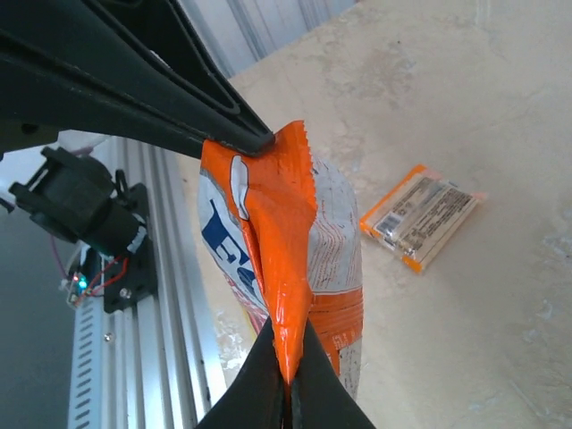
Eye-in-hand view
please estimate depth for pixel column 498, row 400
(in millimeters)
240 millimeters
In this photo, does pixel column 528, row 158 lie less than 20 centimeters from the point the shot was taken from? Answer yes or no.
no
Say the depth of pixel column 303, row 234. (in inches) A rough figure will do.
3 inches
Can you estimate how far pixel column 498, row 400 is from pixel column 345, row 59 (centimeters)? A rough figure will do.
47 centimeters
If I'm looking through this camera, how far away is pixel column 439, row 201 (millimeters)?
324 millimeters
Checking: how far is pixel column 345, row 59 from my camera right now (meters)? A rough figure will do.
0.53 meters
